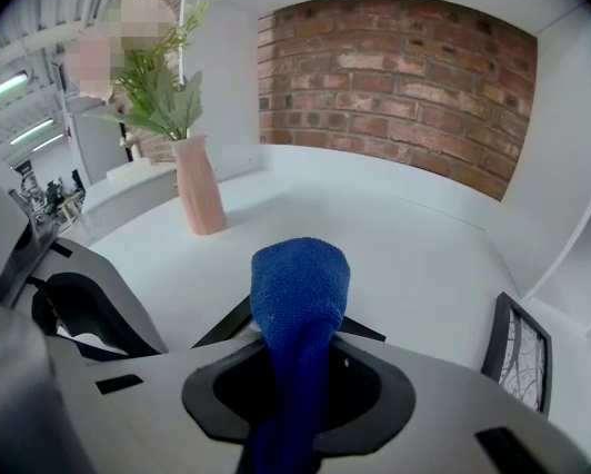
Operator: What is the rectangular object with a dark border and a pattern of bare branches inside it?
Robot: It is a framed picture.
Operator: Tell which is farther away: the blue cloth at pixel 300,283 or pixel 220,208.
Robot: Pixel 220,208.
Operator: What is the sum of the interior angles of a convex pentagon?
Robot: The interior angles of a convex pentagon sum to 540 degrees.
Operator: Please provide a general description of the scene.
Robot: A gripper holds a blue cloth in front of a white surface on which a pink vase of flowers and a dark-framed picture stand. A section of exposed red brick lies behind the surface. To the left, a larger indoor space with bright ceiling lights is visible.
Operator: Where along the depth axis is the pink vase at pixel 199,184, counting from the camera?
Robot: 7.6 in.
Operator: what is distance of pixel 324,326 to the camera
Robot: 3.2 in.
